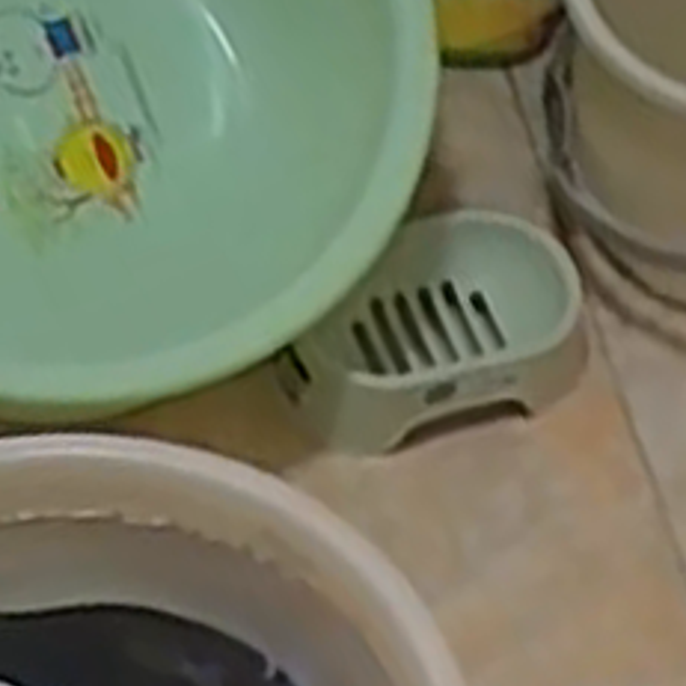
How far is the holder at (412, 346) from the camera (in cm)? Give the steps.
Opposite edges: (278, 356), (586, 356)
True size ≈ 16.6 cm
Apparent size = 586 − 278 = 308 px
Focal length ≈ 2010 px
Depth = focal length × true size ÷ apparent size = 2010 × 16.6 ÷ 308 = 108.3 cm
